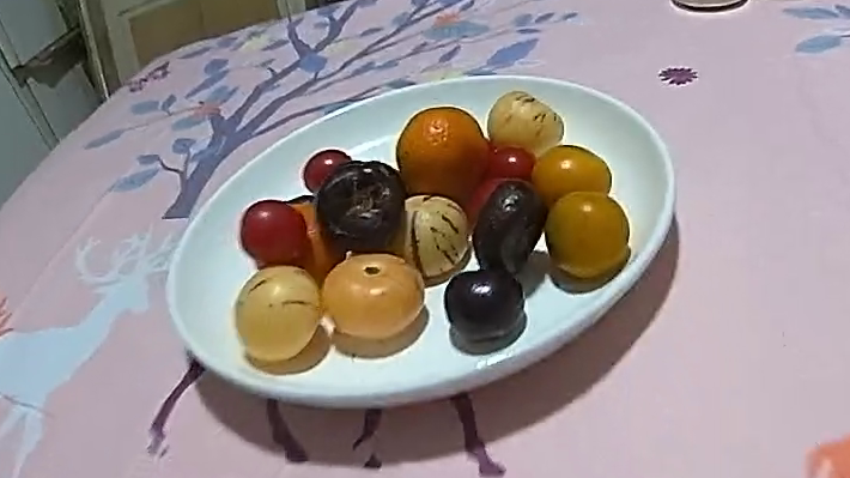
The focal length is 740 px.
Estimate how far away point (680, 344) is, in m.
0.292
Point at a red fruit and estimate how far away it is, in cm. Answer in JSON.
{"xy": [271, 228], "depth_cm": 33.9}
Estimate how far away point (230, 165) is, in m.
0.527
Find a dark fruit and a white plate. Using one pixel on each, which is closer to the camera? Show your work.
Dark fruit: pixel (510, 222), depth ≈ 31.0 cm
White plate: pixel (211, 271), depth ≈ 38.6 cm
Compare the depths: 31.0 < 38.6
Answer: dark fruit
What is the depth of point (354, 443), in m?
0.304
